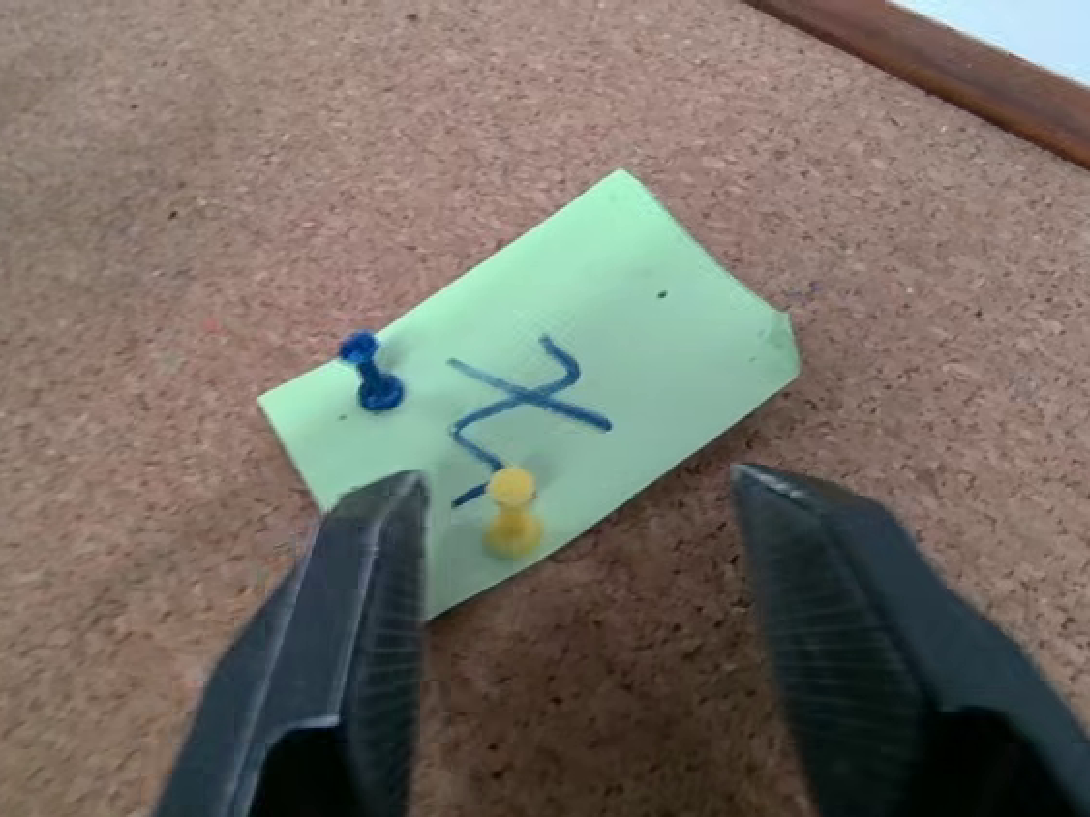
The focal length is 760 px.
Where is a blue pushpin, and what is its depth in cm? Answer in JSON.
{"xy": [382, 392], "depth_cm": 12.3}
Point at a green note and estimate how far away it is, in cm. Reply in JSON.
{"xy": [678, 349], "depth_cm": 12.4}
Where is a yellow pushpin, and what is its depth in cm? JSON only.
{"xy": [515, 533], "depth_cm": 10.9}
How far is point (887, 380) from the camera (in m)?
0.120
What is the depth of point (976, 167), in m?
0.143
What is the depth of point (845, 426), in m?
0.116
